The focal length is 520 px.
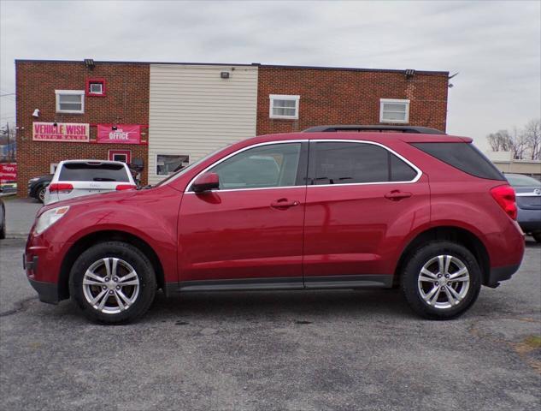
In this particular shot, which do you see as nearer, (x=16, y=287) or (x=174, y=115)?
(x=16, y=287)

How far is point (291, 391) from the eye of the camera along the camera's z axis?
3244mm

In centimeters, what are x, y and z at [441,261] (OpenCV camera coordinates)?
(160, 52, 482)

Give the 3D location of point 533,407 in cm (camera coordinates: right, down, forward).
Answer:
(156, 119, 306)

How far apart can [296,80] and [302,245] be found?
18.6 metres

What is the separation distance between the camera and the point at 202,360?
380cm

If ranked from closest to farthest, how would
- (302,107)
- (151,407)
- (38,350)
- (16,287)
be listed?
(151,407) < (38,350) < (16,287) < (302,107)

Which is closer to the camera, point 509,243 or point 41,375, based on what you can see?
point 41,375

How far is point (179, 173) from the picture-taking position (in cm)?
499

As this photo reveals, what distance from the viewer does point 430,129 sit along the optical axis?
5398mm

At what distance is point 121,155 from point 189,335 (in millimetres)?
19427

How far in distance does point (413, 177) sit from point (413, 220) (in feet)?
1.39

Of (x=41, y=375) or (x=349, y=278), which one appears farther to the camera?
(x=349, y=278)

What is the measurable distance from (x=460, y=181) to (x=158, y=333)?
3109 mm

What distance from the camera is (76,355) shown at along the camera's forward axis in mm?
3852

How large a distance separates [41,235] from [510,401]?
399 cm

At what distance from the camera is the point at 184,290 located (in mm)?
4707

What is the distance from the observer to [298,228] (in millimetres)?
4691

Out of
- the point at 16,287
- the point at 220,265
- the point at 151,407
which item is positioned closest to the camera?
the point at 151,407

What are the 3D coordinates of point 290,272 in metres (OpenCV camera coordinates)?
(0.18, 0.62, 4.74)

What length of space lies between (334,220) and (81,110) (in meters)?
20.4

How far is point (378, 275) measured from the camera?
4820 mm

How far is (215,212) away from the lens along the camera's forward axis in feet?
15.3
